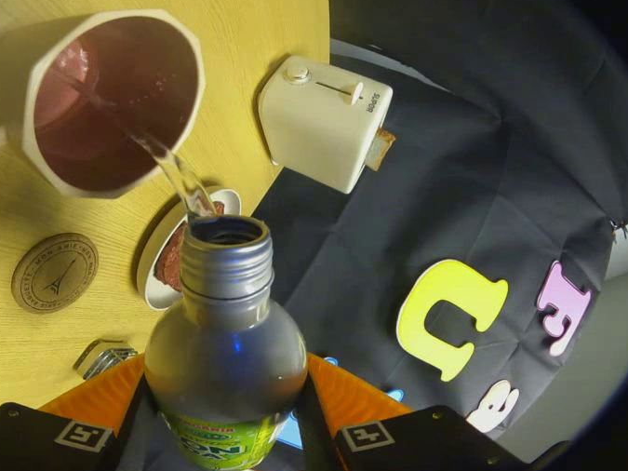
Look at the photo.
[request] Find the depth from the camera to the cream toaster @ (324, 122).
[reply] 37.3 centimetres.
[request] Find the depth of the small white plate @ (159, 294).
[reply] 34.6 centimetres.
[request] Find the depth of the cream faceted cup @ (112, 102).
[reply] 12.7 centimetres.
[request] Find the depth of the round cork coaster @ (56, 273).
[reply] 19.1 centimetres.
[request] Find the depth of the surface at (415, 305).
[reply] 69.4 centimetres.
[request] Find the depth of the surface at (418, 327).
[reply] 68.8 centimetres.
